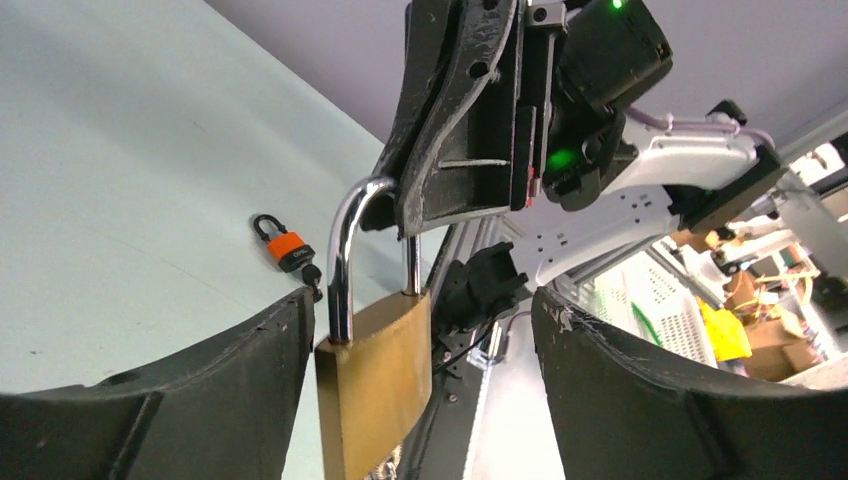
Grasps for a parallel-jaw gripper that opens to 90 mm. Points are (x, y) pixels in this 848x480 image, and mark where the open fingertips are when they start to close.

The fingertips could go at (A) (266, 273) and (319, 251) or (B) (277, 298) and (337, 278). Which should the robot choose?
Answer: A

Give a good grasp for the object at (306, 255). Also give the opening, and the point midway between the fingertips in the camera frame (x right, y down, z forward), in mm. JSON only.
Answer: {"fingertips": [[259, 266], [319, 248]], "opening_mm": 87, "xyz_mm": [-170, 21, 537]}

